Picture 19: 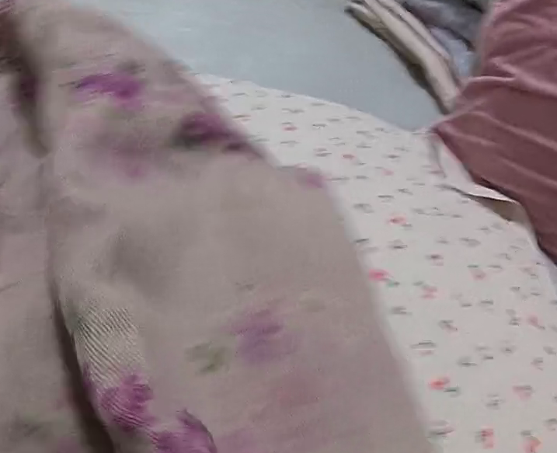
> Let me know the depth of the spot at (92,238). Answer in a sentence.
The camera is 15.2cm from the spot at (92,238).
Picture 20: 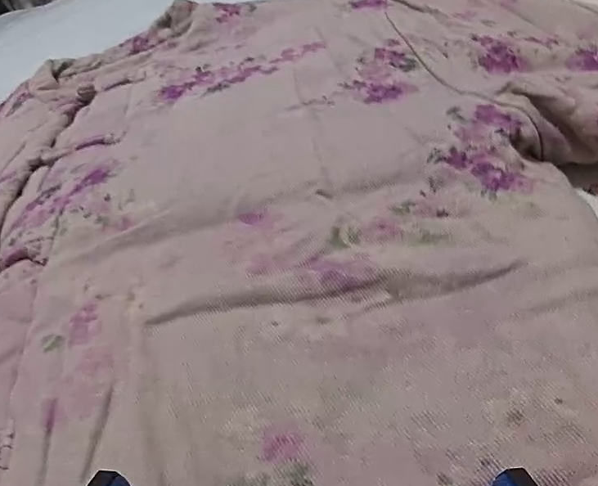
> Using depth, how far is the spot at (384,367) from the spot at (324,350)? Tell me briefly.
~1.9cm
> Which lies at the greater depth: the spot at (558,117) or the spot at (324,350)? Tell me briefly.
Probably the spot at (558,117).
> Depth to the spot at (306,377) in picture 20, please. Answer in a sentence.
I'd say 14.2cm.
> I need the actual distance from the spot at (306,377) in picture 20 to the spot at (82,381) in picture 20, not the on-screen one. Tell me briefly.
Looks like 8.4cm.
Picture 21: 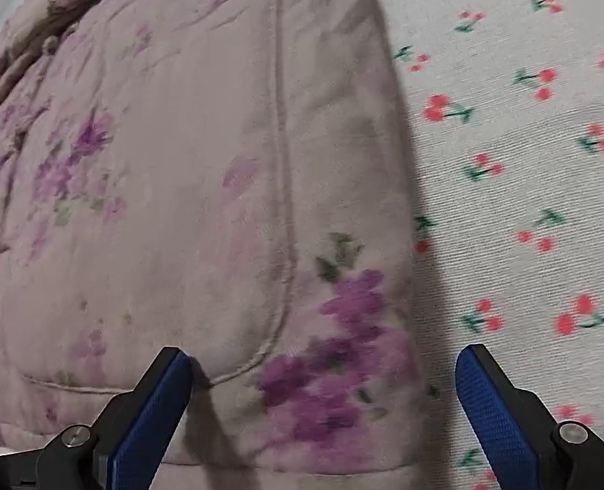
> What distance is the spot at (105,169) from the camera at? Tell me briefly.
17.7cm from the camera.
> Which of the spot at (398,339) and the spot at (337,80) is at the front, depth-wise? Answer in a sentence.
The nearer one is the spot at (398,339).
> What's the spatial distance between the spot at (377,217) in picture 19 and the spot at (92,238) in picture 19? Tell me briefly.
roughly 27.7cm
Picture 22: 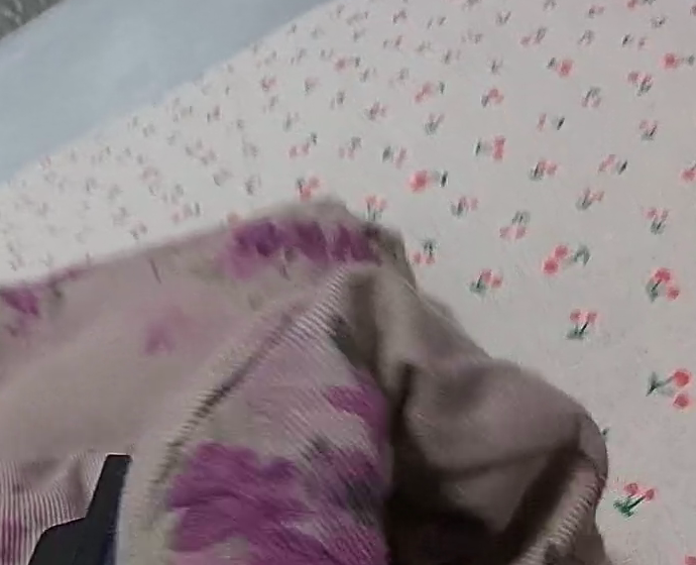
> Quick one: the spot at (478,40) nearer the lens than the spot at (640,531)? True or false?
False
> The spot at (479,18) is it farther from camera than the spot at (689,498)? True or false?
True
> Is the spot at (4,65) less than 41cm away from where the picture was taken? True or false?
False
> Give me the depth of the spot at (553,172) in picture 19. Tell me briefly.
Maybe 43.8cm.
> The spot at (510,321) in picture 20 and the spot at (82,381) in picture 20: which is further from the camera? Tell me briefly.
The spot at (82,381) in picture 20, by depth.
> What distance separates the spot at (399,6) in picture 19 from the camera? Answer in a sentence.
The depth is 98.8cm.
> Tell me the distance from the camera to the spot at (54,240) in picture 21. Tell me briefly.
Around 18.3cm.
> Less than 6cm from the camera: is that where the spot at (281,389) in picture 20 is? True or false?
False
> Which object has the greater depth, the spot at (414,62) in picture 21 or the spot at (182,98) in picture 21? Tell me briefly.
the spot at (182,98) in picture 21
